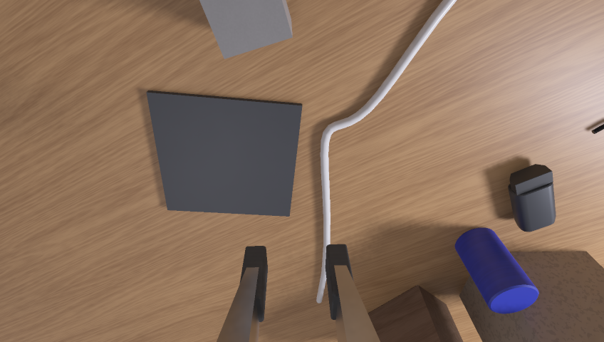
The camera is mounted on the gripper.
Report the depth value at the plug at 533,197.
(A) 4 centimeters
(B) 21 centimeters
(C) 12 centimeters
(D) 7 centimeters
(B) 21 centimeters
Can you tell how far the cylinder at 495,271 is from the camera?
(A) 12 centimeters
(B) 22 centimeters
(B) 22 centimeters
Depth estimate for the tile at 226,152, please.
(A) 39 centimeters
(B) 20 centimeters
(B) 20 centimeters
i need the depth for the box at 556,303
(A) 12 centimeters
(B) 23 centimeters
(B) 23 centimeters
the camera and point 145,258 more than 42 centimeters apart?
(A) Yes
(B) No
(B) No
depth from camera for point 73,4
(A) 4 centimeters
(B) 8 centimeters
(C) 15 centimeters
(C) 15 centimeters
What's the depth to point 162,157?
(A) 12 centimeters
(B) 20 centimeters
(B) 20 centimeters
